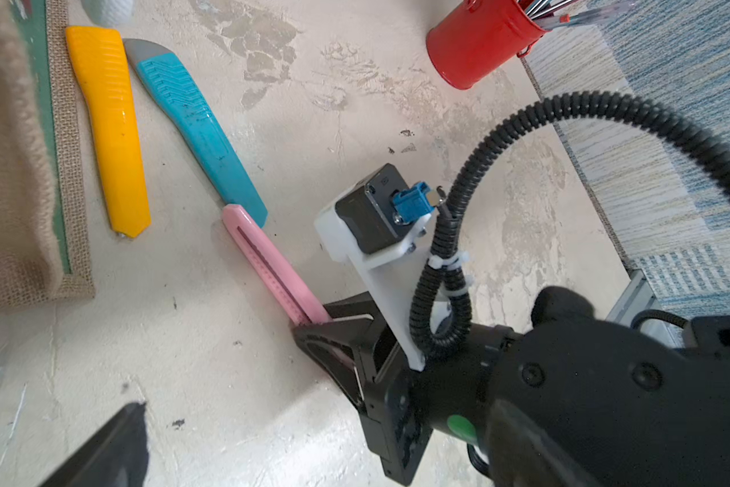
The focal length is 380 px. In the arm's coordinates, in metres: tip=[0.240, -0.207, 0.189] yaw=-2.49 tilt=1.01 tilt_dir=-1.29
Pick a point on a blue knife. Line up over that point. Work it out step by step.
Blue knife: pixel (198, 122)
Spot straight below the gripper: (174, 404)
Offset right in the image ≈ -0.014 m (measured in the arm's xy plane; from this camera angle, the point appears right of the landing spot)
Offset up in the image ≈ 0.175 m
Image right, in the arm's axes = (cos(yaw), sin(yaw)) = (cos(-2.49), sin(-2.49)) = (-0.795, -0.606)
Image up, in the arm's axes = (-sin(yaw), cos(yaw)) = (0.606, -0.795)
Move = offset right × image right + offset up × image up = -0.014 × (-0.795, -0.606) + 0.175 × (0.606, -0.795) = (0.117, -0.131) m
New position = tip + move = (0.240, -0.207) + (0.117, -0.131) = (0.357, -0.338) m
Length of the move = √(0.117² + (-0.131)²) = 0.176 m
Lined up before the move (within 0.02 m)? 0.176 ≥ 0.02, so no
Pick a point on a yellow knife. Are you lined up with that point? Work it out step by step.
Yellow knife: pixel (110, 129)
Spot straight below the gripper: (174, 404)
Offset right in the image ≈ -0.069 m
Offset up in the image ≈ 0.156 m
Image right, in the arm's axes = (cos(yaw), sin(yaw)) = (cos(-2.49), sin(-2.49)) = (-0.795, -0.606)
Image up, in the arm's axes = (-sin(yaw), cos(yaw)) = (0.606, -0.795)
Move = offset right × image right + offset up × image up = -0.069 × (-0.795, -0.606) + 0.156 × (0.606, -0.795) = (0.149, -0.082) m
New position = tip + move = (0.240, -0.207) + (0.149, -0.082) = (0.389, -0.289) m
Length of the move = √(0.149² + (-0.082)²) = 0.170 m
Lined up (within 0.02 m)? 0.170 ≥ 0.02, so no
